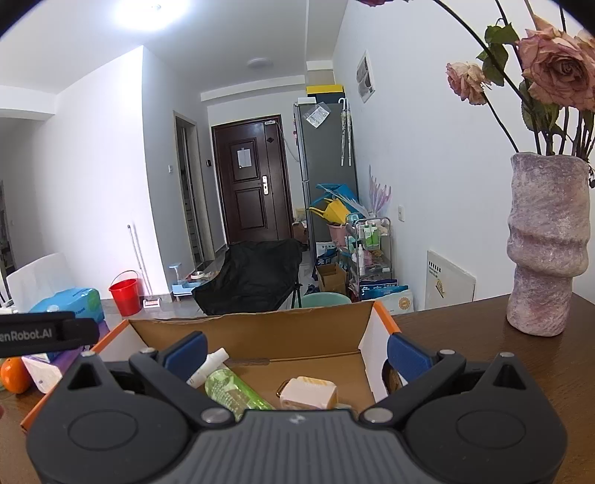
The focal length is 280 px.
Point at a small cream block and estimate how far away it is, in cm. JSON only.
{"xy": [302, 392], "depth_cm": 21.4}
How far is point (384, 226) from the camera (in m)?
1.698
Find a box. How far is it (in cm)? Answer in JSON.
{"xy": [331, 276], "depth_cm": 203.8}
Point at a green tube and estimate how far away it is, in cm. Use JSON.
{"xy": [224, 385], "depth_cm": 20.1}
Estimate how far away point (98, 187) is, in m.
2.136
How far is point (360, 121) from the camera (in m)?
2.077
